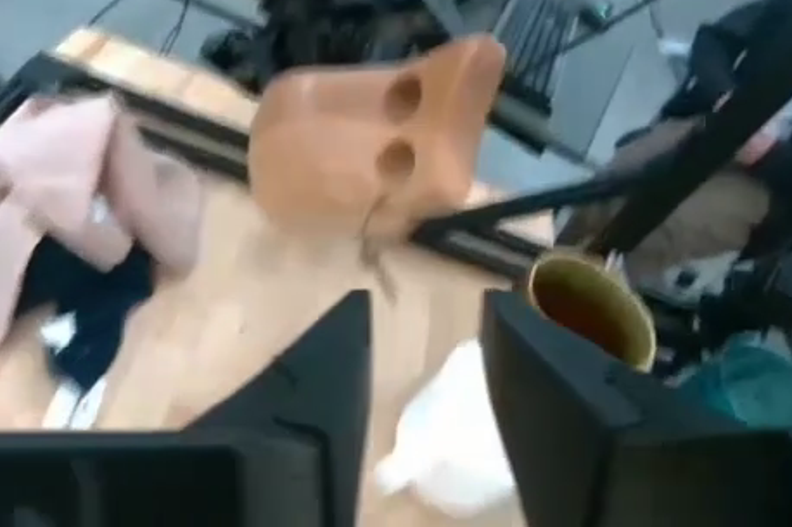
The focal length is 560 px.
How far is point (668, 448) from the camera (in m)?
0.05
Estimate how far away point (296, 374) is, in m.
0.07
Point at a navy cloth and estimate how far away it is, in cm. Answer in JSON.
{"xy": [94, 294], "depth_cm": 51.4}
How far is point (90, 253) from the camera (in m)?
0.49
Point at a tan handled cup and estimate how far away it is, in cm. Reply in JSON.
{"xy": [578, 292], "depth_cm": 42.5}
